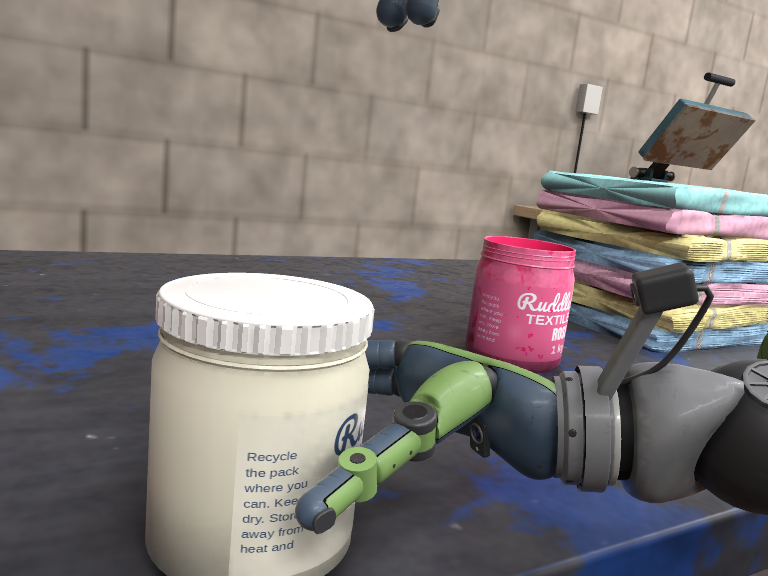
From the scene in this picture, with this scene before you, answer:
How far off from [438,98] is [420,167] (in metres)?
0.23

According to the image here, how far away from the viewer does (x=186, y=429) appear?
0.882 feet

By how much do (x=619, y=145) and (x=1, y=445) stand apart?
2.52 metres

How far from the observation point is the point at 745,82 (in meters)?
2.81

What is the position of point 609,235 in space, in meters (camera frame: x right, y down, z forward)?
(0.302, -0.070, 0.847)

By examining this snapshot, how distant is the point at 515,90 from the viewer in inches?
87.10

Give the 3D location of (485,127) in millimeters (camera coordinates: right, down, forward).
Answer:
(351, -555, 2187)

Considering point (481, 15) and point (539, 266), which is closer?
point (539, 266)

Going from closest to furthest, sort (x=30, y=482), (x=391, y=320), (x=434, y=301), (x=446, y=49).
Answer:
(x=30, y=482), (x=391, y=320), (x=434, y=301), (x=446, y=49)

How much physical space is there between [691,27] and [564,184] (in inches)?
83.38

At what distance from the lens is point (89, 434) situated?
0.42 metres

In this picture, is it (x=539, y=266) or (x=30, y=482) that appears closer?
(x=30, y=482)

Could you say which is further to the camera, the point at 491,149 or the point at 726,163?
the point at 726,163

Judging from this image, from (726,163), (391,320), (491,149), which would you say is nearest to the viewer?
(391,320)

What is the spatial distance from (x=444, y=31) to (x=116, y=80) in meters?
1.01

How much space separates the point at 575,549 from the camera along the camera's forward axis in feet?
1.16

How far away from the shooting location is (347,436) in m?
0.29

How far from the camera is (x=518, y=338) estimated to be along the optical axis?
641 millimetres

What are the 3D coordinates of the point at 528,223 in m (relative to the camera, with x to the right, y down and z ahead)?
(0.544, -0.243, 2.384)

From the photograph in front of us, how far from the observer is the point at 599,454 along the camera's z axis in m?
0.31

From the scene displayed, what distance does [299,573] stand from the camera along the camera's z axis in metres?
0.29

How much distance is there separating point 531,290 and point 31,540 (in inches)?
18.45

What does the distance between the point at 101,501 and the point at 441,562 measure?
18.8cm
